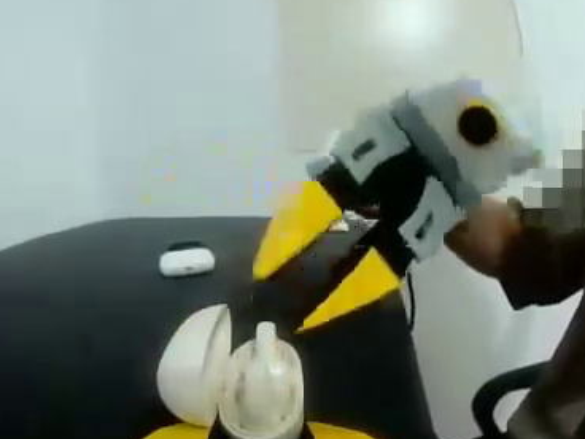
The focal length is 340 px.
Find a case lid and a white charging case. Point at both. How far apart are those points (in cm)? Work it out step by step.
Case lid: pixel (194, 361), depth ≈ 9.9 cm
White charging case: pixel (263, 409), depth ≈ 9.3 cm
Difference in the image plane ≈ 2.5 cm
Depth difference = 9.9 - 9.3 = 0.6 cm
Distance = sqrt(difference in the image plane^2 + depth difference^2) = sqrt(2.5^2 + 0.6^2) = 2.6 cm
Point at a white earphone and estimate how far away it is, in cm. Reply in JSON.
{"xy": [264, 341], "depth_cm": 10.4}
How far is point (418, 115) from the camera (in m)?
0.15
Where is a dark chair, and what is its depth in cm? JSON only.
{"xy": [501, 388], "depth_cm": 37.4}
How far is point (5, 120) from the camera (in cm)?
49.3
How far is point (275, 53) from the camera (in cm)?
65.3
